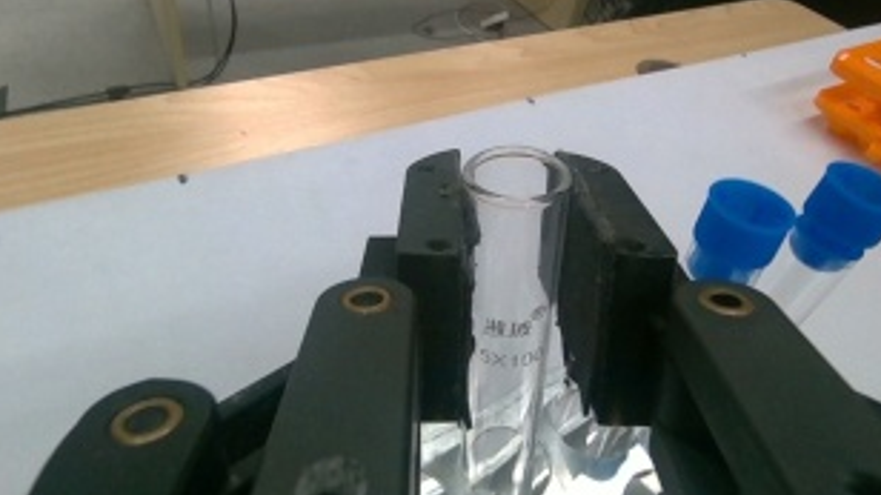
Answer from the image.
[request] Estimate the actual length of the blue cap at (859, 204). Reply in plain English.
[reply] I'd guess 0.9 inches.
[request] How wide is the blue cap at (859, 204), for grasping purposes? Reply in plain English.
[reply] Just about 0.6 inches.
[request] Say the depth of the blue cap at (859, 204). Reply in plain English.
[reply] Roughly 4.7 inches.
